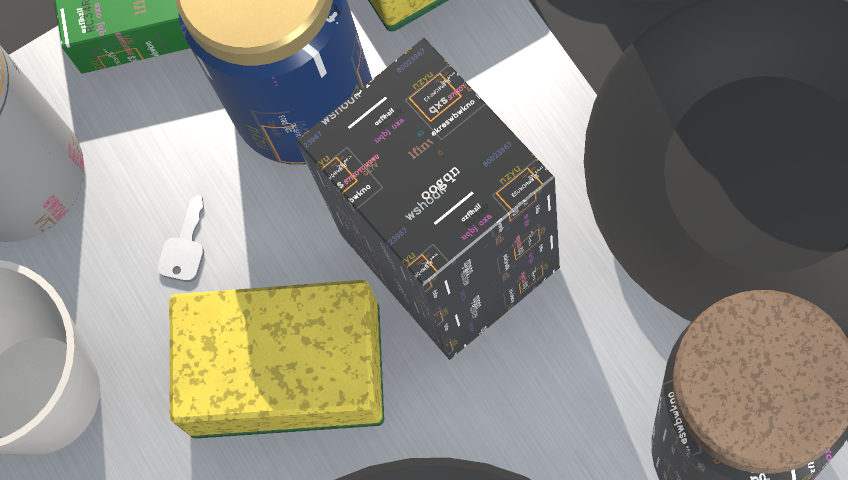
When the jar seen at (x=753, y=392) and the sponge seen at (x=275, y=359) are compared by distance to the camera, the closer is the jar.
Of the two, the key seen at (x=184, y=248) and pixel (x=214, y=12), the one nearest the camera is pixel (x=214, y=12).
Between pixel (x=842, y=112) and pixel (x=359, y=167), the object deeper in the scene is pixel (x=842, y=112).
Relative to the camera, the box seen at (x=436, y=196) sits at a depth of 0.606 metres.
From the viewpoint of this photo, pixel (x=783, y=245) is 0.709 metres away.
Pixel (x=723, y=190) appears at a camera distance of 0.719 metres.
In camera coordinates, pixel (x=723, y=429) has a depth of 0.549 metres.
Pixel (x=488, y=198) appears at a camera distance of 0.604 metres.
